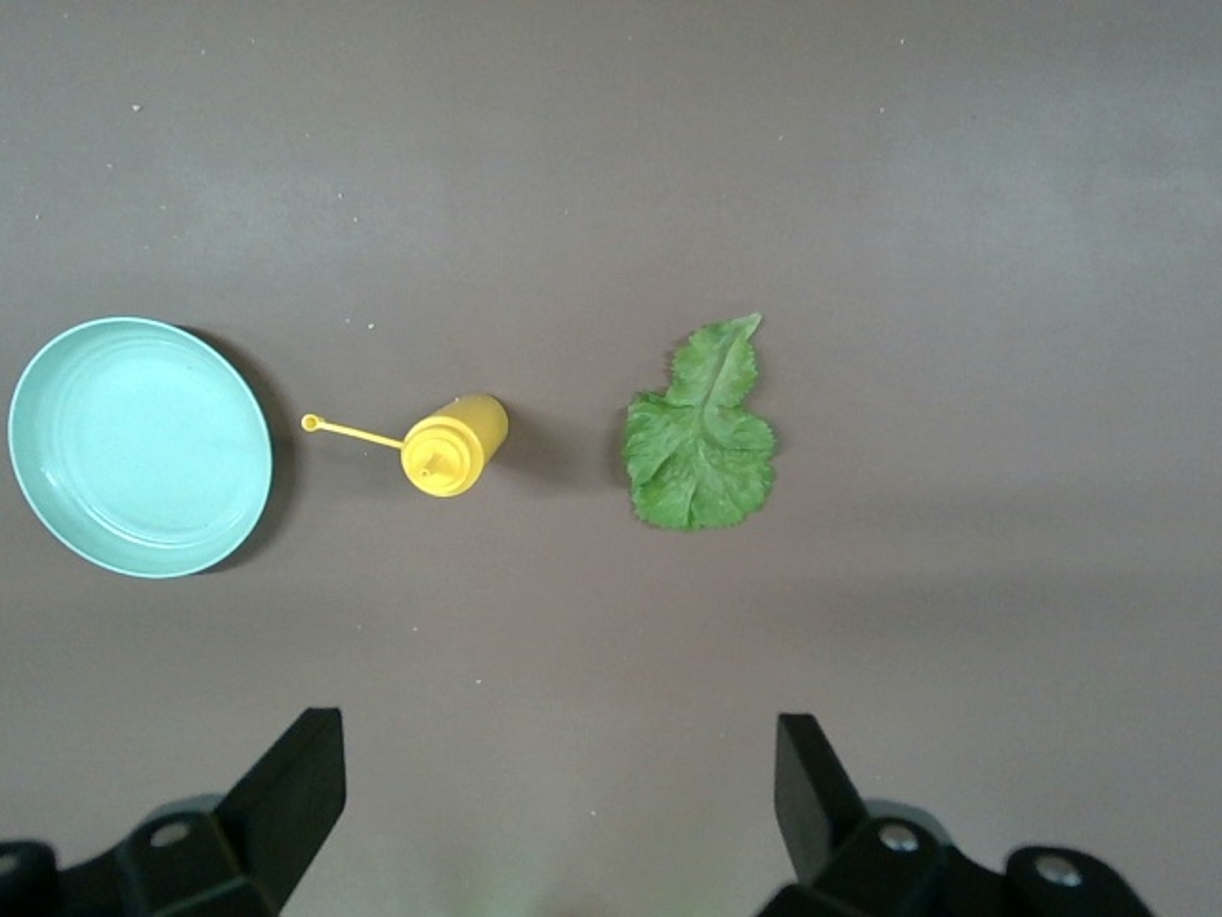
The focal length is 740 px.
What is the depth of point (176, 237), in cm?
54.4
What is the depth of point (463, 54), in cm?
51.6
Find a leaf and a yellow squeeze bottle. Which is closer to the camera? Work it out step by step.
Leaf: at (697, 453), depth ≈ 55.5 cm
Yellow squeeze bottle: at (447, 449), depth ≈ 41.5 cm
Depths: 41.5 < 55.5
Closer to the camera: yellow squeeze bottle
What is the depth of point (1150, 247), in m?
0.530
